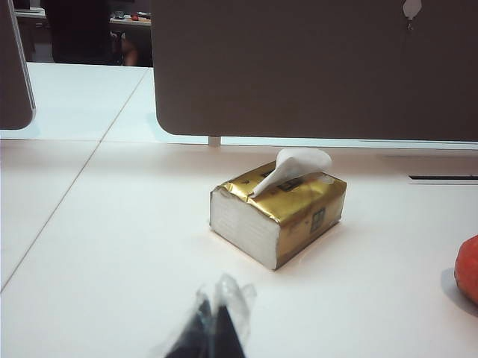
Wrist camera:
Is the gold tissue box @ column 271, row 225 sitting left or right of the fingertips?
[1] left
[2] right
2
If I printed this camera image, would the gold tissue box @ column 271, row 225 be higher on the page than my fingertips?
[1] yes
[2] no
1
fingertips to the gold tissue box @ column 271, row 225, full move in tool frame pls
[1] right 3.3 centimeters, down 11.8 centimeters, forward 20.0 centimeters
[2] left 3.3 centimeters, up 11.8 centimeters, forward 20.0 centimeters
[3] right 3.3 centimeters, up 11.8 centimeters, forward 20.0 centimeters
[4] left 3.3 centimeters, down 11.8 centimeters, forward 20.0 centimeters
1
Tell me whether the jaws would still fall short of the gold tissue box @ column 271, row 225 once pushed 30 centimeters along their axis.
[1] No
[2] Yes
1
